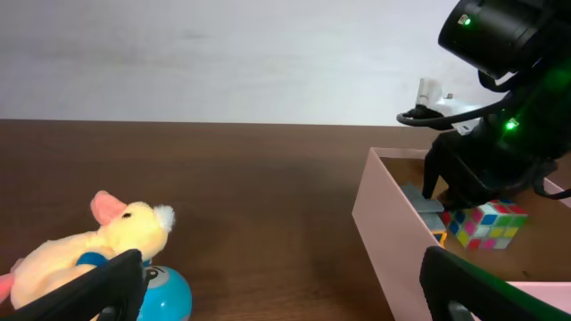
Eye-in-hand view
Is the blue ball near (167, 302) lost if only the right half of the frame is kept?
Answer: yes
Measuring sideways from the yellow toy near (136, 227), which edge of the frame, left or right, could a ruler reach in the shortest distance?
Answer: left
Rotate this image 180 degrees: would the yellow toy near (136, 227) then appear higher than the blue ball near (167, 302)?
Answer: no
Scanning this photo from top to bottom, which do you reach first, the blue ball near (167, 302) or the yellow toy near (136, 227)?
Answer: the yellow toy
